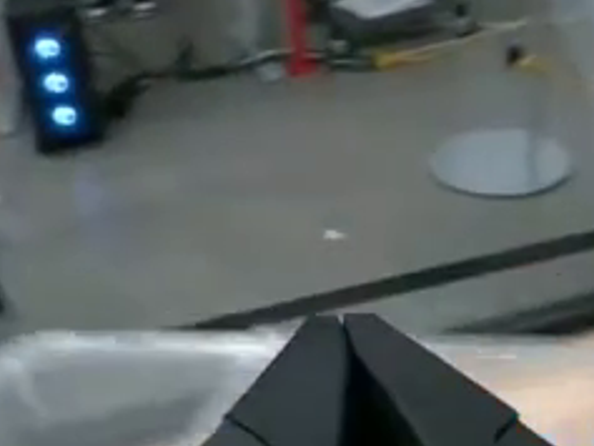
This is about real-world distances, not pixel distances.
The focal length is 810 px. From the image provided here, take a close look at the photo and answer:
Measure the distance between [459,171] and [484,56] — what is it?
93.7cm

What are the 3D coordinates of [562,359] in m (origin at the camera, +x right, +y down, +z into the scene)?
(0.158, 0.081, 0.496)

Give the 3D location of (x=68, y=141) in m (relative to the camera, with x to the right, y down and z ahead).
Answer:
(-0.809, -0.288, 2.822)

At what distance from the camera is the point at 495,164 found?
2.384 metres

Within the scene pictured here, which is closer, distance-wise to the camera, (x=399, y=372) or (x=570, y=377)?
(x=399, y=372)

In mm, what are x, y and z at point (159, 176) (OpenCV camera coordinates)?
(-446, -149, 2586)

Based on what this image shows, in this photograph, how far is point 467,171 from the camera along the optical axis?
7.789 ft

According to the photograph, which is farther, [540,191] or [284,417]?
[540,191]

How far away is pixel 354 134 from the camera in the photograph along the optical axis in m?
2.702

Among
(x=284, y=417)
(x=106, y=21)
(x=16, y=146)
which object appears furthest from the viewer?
(x=106, y=21)

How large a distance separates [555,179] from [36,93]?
168.3 centimetres

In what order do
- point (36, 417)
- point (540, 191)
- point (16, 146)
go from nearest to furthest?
point (36, 417)
point (540, 191)
point (16, 146)

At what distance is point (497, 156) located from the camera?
7.959ft

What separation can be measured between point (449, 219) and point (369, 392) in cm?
216.1

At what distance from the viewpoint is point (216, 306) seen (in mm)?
1966

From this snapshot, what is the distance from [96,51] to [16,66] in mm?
673

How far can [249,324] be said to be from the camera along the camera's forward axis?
1898 mm

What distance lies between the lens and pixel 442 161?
2.431m

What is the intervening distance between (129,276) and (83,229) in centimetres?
31.9

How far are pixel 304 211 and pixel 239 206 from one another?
0.660 feet

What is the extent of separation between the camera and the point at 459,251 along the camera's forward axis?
81.31 inches

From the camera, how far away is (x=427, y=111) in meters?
2.769
